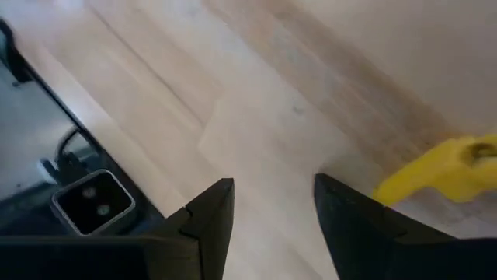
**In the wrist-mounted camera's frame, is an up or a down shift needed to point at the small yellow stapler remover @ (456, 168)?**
up

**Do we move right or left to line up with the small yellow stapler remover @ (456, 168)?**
right

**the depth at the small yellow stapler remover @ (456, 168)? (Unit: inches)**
approximately 2.6 in

